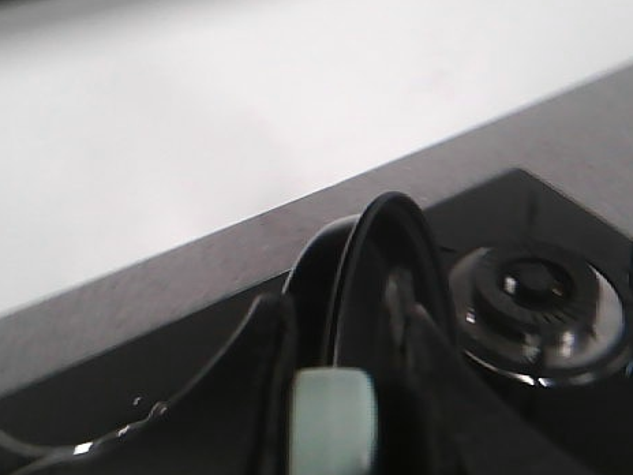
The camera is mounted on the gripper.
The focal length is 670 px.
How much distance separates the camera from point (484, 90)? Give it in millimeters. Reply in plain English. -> The estimated depth of point (484, 90) from the camera is 835mm.
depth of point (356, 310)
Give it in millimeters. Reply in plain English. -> From the viewpoint of this photo, point (356, 310) is 197mm away.
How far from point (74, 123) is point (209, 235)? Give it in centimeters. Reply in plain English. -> In the real scene, point (209, 235) and point (74, 123) are separated by 19.9cm, point to point.
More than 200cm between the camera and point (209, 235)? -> No.
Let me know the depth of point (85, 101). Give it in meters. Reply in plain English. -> Point (85, 101) is at a depth of 0.576m.
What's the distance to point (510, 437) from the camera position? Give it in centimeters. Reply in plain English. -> From the lens, point (510, 437) is about 7.9cm away.
